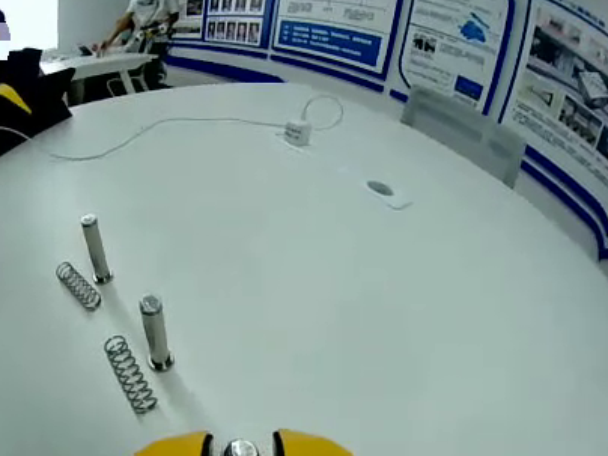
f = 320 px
Prompt: Now find how far point (12, 231) is from point (106, 437). I need it in cm. Answer in JSON.
Response: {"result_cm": 25.4}

Prompt: Point (295, 98) or point (184, 164), which one's closer? Answer in JSON.
Response: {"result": "point (184, 164)"}

Prompt: Distance from camera to point (389, 228): does it exceed 20cm? Answer in JSON.
Response: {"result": true}

